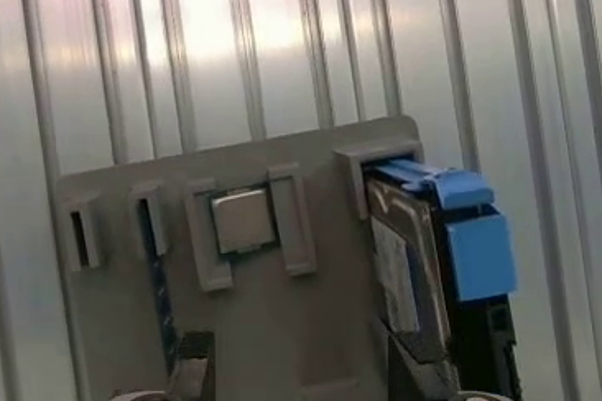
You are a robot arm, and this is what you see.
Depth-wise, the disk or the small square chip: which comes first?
The disk

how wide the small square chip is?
3.1 centimetres

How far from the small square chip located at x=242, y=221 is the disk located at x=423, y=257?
14.0 centimetres

